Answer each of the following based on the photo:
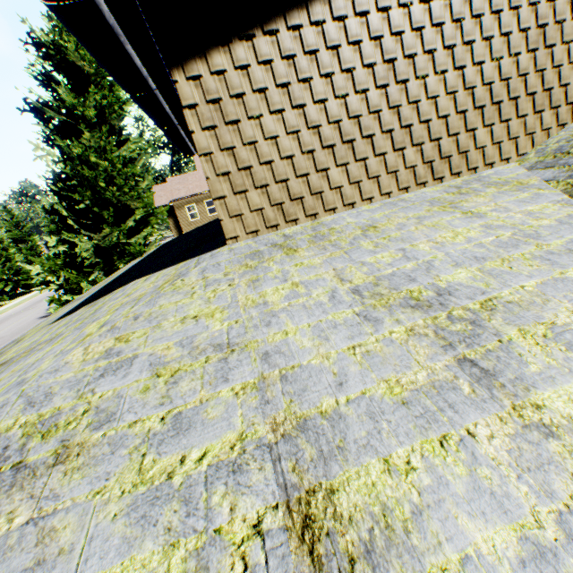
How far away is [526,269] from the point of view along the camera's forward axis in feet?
7.76

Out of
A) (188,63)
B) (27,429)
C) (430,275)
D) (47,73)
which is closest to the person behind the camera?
(27,429)

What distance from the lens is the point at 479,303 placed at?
2.14 metres

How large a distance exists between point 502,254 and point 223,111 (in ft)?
12.0

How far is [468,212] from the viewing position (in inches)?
139

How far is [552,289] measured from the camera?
210 centimetres

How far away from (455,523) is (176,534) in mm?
1177

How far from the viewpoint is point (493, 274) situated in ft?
7.86

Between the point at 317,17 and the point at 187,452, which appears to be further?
the point at 317,17

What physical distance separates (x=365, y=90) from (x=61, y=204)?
587 inches

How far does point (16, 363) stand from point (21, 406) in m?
1.85

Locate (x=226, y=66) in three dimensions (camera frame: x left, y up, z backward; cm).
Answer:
(76, 282, -367)

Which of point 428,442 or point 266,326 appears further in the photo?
point 266,326

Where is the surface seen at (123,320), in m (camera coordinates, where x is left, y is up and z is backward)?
(1.72, -0.36, -3.02)

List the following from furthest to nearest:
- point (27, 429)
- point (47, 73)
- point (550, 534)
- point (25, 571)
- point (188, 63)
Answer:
point (47, 73) → point (188, 63) → point (27, 429) → point (25, 571) → point (550, 534)

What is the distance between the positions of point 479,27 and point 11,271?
45669 millimetres

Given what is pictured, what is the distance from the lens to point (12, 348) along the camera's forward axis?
16.5 feet

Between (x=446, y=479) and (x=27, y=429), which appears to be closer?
(x=446, y=479)

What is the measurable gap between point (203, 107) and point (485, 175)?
4377 millimetres

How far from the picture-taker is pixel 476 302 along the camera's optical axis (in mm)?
2152

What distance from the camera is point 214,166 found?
13.0 ft

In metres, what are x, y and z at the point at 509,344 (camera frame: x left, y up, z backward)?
(-1.38, -0.36, -1.77)

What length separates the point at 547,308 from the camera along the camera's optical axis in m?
1.96
